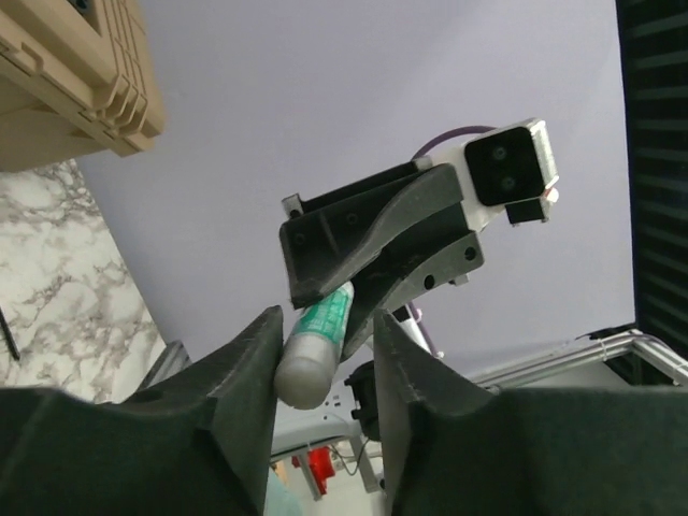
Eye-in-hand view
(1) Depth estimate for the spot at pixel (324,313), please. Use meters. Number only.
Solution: 0.151
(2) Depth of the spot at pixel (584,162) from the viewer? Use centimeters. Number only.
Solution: 77.2
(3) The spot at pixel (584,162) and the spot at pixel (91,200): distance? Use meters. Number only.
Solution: 0.881
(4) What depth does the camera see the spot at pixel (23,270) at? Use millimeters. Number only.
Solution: 520
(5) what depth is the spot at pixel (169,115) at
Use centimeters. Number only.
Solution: 72.6
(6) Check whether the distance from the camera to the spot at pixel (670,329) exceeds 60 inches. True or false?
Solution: true
